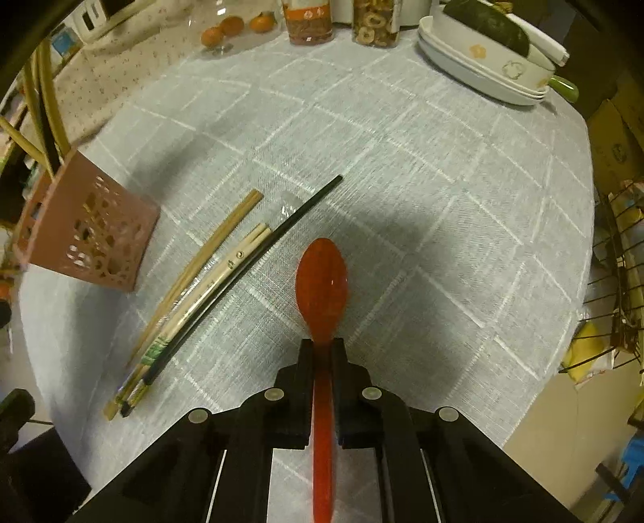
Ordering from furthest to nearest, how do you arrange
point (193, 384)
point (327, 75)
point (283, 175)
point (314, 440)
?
point (327, 75)
point (283, 175)
point (193, 384)
point (314, 440)

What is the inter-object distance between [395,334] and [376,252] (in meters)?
0.049

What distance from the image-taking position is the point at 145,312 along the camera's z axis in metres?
0.147

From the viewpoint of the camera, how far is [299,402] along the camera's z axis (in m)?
0.077

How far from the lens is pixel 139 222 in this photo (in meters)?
0.143

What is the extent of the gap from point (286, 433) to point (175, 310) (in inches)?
4.82

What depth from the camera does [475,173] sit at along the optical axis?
5.88 inches

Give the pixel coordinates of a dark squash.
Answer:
(488, 23)

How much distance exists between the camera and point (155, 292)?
150mm

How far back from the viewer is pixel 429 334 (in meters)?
0.133

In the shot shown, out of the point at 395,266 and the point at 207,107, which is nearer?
the point at 395,266

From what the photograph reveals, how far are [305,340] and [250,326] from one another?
0.041m

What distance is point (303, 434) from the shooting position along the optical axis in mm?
65

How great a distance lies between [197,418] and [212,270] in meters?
0.103

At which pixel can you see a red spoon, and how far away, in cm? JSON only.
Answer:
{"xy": [322, 281], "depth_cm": 12.5}

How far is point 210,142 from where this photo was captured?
172 mm

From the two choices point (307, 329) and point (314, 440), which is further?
point (307, 329)

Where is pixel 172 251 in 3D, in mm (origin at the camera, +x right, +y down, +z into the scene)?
(-109, -23, 154)

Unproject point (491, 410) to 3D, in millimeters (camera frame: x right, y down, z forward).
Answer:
(110, 83, 119)
